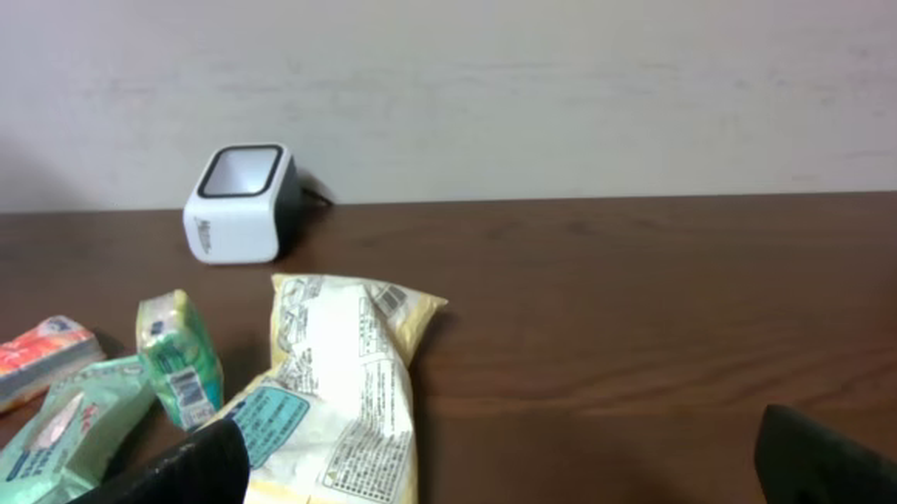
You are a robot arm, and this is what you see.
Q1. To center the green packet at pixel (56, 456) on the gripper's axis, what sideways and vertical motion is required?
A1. left 23.1cm, down 12.5cm

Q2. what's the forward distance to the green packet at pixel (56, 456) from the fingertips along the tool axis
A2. 12.6cm

